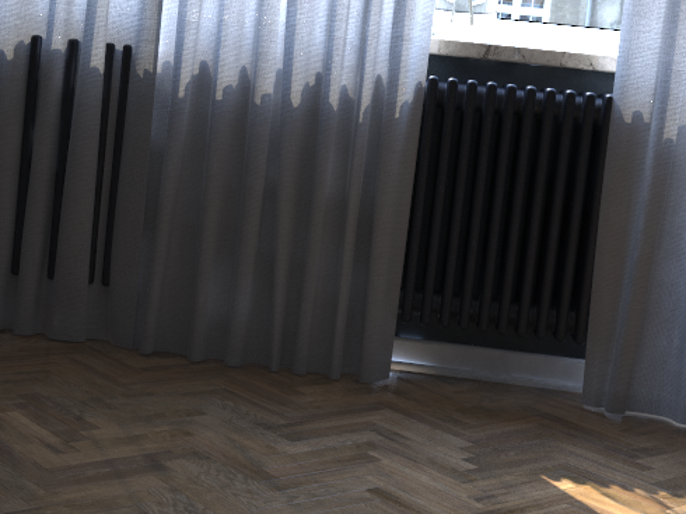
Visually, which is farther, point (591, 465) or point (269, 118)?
point (269, 118)

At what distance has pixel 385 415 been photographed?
9.04ft

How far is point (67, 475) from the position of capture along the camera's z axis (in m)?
2.15

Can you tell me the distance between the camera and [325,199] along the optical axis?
293cm

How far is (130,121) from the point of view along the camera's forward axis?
296 cm

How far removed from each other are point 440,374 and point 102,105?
1.08 m

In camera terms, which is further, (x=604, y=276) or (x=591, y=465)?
(x=604, y=276)

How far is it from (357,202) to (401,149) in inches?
6.4

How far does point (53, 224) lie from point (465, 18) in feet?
3.72

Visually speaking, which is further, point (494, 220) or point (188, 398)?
point (494, 220)

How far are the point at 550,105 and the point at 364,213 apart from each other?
0.51 m

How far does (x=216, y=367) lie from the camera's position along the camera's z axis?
9.79ft

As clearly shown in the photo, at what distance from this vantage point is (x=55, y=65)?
9.70ft

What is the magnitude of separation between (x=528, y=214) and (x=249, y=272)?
0.69 meters

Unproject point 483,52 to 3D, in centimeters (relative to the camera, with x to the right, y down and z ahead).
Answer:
(34, -50, 302)

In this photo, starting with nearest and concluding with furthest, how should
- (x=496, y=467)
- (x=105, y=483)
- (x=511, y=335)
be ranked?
(x=105, y=483) → (x=496, y=467) → (x=511, y=335)

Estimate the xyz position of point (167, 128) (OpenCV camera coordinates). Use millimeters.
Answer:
(-418, -306, 2925)

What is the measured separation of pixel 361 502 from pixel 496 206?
1002mm

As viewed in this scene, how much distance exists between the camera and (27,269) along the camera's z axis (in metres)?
3.03

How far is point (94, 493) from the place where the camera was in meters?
2.08

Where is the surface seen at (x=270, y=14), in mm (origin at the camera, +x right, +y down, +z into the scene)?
(-168, -566, 2868)

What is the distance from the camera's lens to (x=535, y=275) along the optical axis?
3.15 m

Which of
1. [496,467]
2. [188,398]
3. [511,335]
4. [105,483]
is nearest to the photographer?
[105,483]
